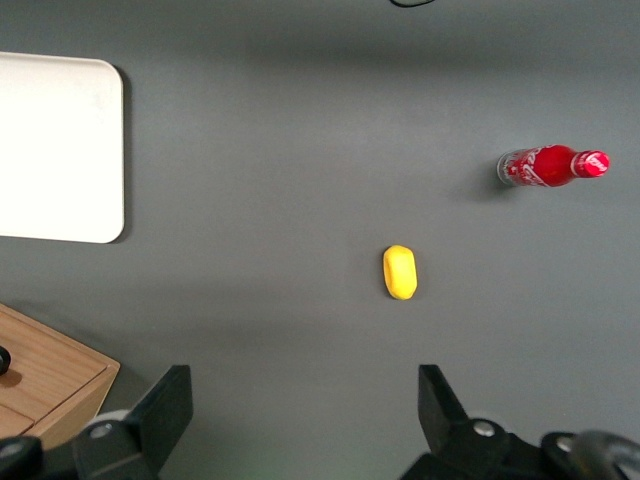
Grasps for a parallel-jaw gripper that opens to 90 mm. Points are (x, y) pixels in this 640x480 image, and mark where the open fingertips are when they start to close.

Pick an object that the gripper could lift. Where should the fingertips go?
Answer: [[571, 187], [573, 142]]

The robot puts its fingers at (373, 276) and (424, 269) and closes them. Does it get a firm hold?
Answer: Yes

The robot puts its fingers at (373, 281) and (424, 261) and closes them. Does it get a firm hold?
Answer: Yes

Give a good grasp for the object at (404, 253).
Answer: [[377, 274], [419, 267]]

